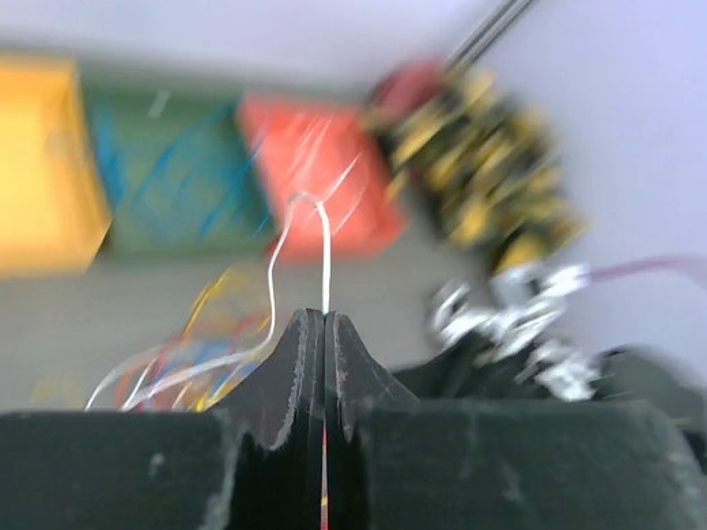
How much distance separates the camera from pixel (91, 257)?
about 49 centimeters
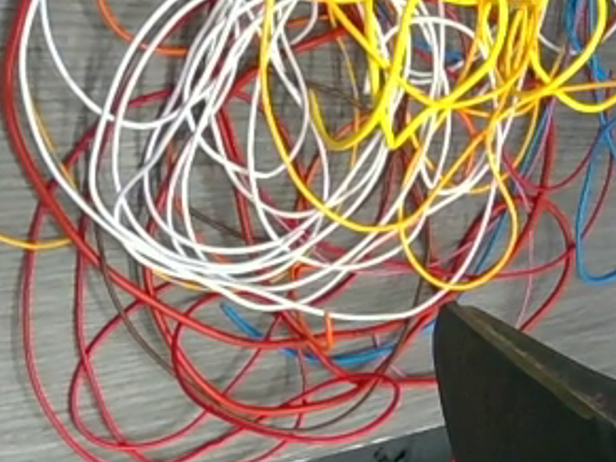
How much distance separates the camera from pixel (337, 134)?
about 31 centimeters
